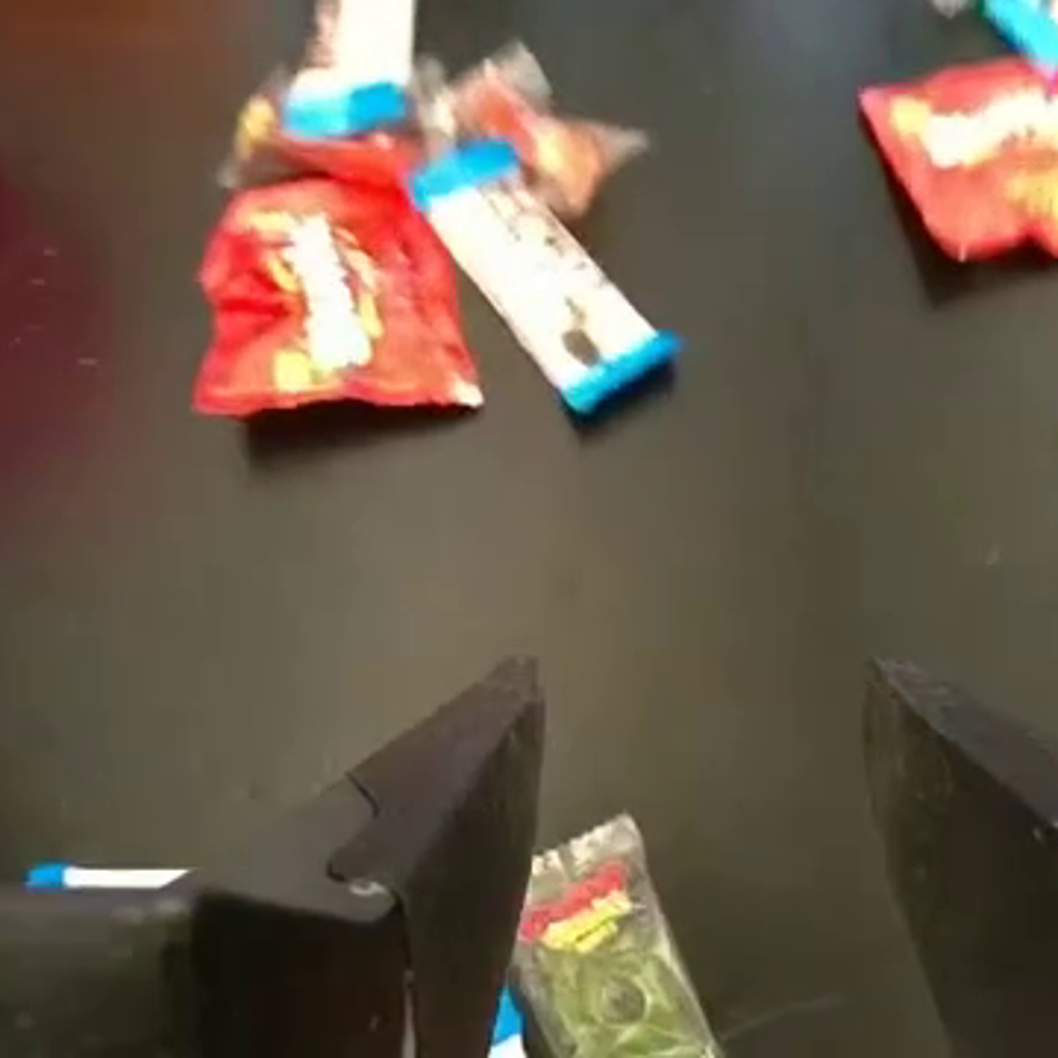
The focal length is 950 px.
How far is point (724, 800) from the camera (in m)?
0.22
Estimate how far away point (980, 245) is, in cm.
25.7
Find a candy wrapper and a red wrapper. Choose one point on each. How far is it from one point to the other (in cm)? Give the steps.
Candy wrapper: pixel (601, 980), depth ≈ 20.3 cm
Red wrapper: pixel (1021, 163), depth ≈ 27.3 cm
Difference in the image plane ≈ 23.7 cm
Depth difference = 27.3 - 20.3 = 7.0 cm
Straight-line distance = √(difference in the image plane² + depth difference²) = √(23.7² + 7.0²) = 24.7 cm
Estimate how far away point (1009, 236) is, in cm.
26.0
